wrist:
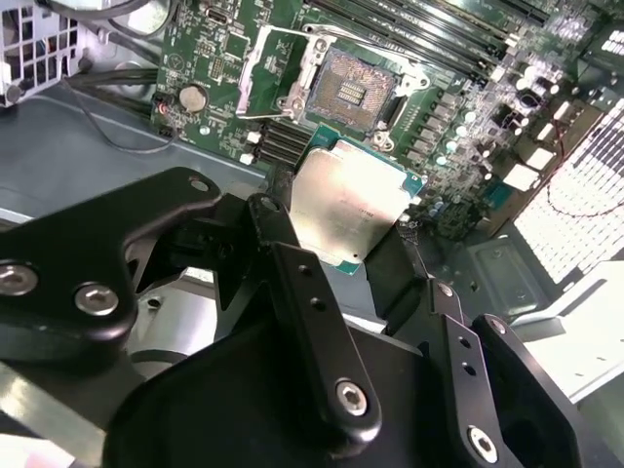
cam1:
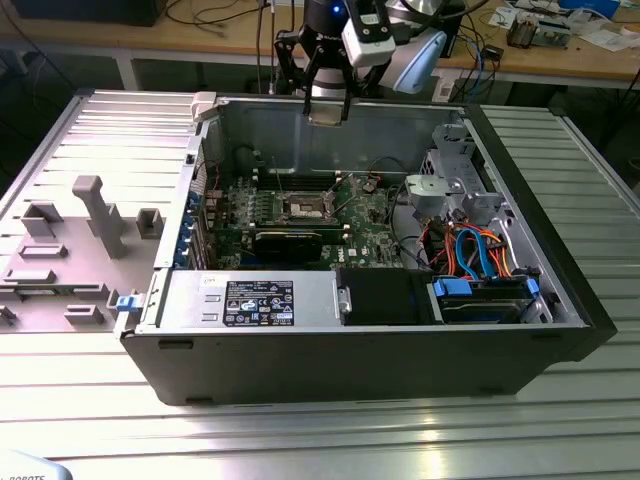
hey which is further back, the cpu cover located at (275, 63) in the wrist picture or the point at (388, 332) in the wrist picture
The cpu cover located at (275, 63) in the wrist picture

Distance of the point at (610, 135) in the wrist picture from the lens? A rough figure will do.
10 in

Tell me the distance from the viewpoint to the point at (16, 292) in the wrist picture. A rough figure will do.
2 in

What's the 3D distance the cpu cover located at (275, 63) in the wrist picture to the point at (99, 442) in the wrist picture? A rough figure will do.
11 in

